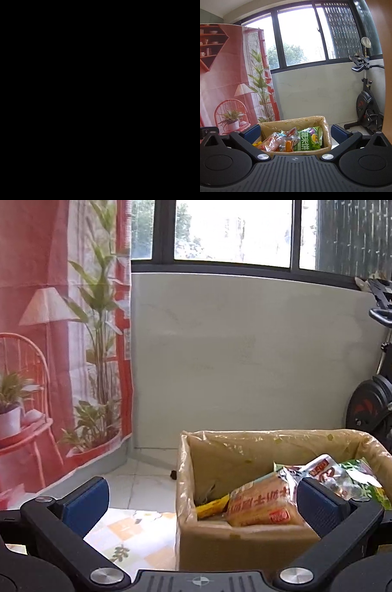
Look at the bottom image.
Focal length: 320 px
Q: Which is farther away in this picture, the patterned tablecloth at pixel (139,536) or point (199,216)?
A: Point (199,216) is farther.
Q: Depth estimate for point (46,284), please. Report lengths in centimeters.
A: Approximately 101.0 centimeters.
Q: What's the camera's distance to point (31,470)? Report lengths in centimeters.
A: Somewhere near 100.9 centimeters.
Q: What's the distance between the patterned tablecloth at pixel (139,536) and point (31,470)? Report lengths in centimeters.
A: Roughly 67.4 centimeters in a straight line.
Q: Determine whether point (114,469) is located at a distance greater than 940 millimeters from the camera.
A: Yes.
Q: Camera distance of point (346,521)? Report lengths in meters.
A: Maybe 0.079 meters.
